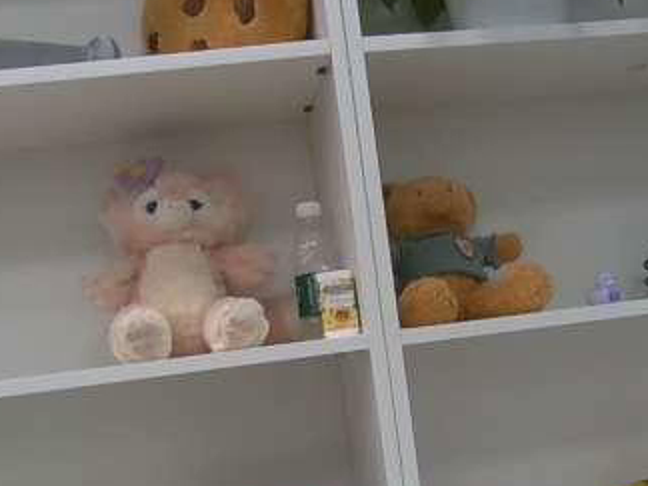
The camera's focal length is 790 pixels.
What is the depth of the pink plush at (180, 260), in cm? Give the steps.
Actual size ≈ 19.8 cm
Opposite edges: (119, 260), (273, 260)
Apparent size = 273 - 119 = 154 px
Distance = focal length × actual size / apparent size = 790 × 19.8 / 154 = 101.6 cm
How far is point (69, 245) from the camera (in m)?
1.106
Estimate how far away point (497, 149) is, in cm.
117.4
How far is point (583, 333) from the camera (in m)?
1.180
